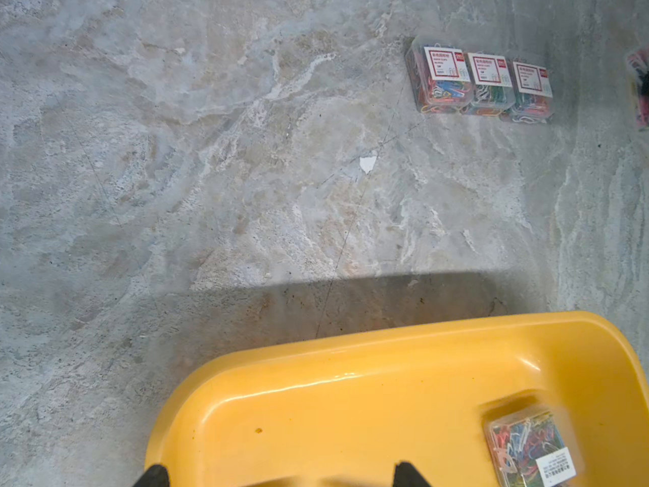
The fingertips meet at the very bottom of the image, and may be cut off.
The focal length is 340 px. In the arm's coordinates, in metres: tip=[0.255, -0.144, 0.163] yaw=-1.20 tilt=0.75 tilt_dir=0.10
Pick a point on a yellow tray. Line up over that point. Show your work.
Yellow tray: at (304, 418)
Spot straight below the gripper: (227, 416)
Gap right in the image: about 0.056 m
Gap up in the image: about -0.003 m
Image right, in the arm's axes = (cos(yaw), sin(yaw)) = (cos(-1.20), sin(-1.20)) = (0.362, -0.932)
Image up, in the arm's axes = (-sin(yaw), cos(yaw)) = (0.932, 0.362)
Move = gap right * image right + gap up * image up = 0.056 * (0.362, -0.932) + (-0.003) * (0.932, 0.362) = (0.017, -0.053) m
Goal = tip + move = (0.255, -0.144) + (0.017, -0.053) = (0.272, -0.197) m
Distance to move = sqrt(0.017^2 + (-0.053)^2) = 0.056 m
Already lined up (within 0.02 m)? 0.056 >= 0.02, so no
